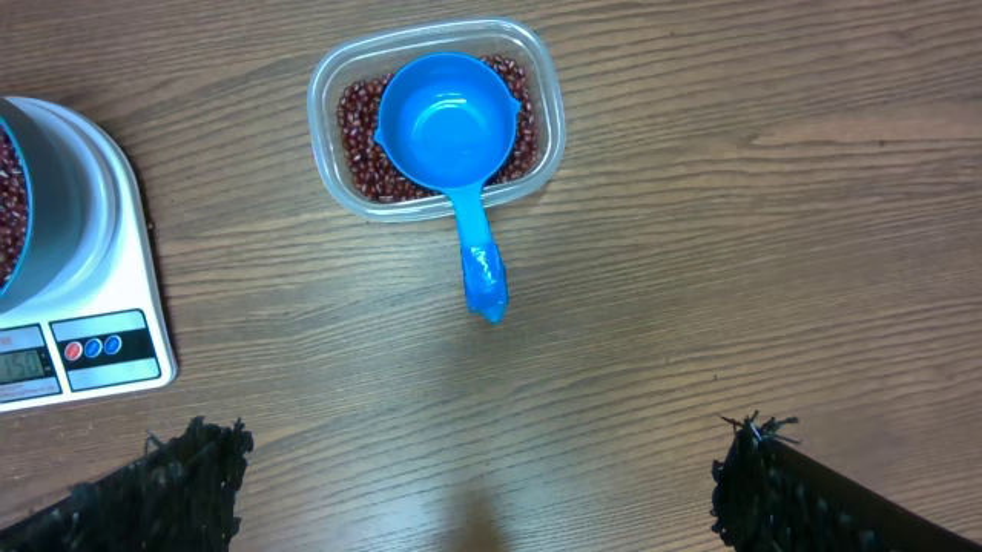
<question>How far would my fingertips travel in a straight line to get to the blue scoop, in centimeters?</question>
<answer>around 29.9 centimetres</answer>
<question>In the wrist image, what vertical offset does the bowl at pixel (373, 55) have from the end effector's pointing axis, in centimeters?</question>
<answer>6.6 centimetres up</answer>
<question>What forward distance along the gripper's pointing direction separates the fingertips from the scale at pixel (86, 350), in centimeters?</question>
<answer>around 23.4 centimetres</answer>
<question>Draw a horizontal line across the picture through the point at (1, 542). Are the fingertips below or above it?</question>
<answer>above</answer>
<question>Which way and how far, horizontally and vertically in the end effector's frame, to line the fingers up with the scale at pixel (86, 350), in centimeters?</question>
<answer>29.7 centimetres left; 13.2 centimetres down</answer>
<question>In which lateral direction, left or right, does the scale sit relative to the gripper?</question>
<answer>left</answer>
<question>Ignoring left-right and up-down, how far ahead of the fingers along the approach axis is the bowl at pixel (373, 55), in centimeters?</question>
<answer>around 27.7 centimetres</answer>
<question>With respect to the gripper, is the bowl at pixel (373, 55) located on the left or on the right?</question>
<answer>left</answer>
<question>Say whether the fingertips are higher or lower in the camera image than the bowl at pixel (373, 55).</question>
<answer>lower</answer>
